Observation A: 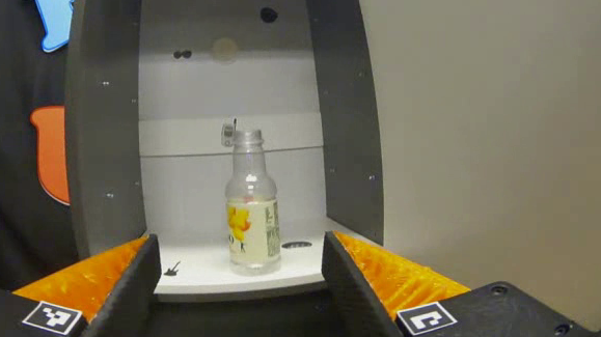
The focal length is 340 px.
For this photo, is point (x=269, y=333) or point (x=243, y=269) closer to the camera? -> point (x=243, y=269)
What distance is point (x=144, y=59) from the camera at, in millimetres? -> 525
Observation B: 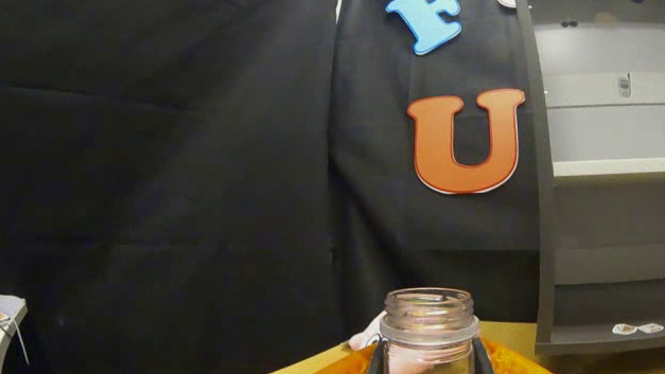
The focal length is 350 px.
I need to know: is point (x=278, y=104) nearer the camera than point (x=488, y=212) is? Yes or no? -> No.
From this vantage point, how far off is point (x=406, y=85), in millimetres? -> 918
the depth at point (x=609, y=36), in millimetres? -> 424
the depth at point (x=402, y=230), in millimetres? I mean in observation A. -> 357
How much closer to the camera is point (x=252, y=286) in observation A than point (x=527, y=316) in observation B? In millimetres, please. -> 280
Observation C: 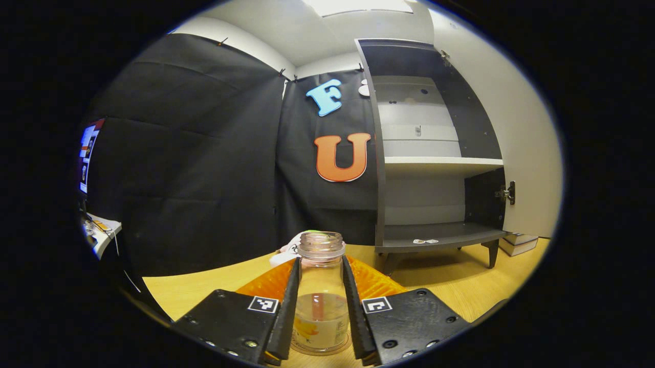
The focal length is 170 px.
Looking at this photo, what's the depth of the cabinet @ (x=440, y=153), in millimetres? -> 502
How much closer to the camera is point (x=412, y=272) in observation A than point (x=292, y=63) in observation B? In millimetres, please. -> 814
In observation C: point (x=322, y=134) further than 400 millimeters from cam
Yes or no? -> Yes.
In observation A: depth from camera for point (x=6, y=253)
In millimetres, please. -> 652
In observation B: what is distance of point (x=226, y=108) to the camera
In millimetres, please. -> 825
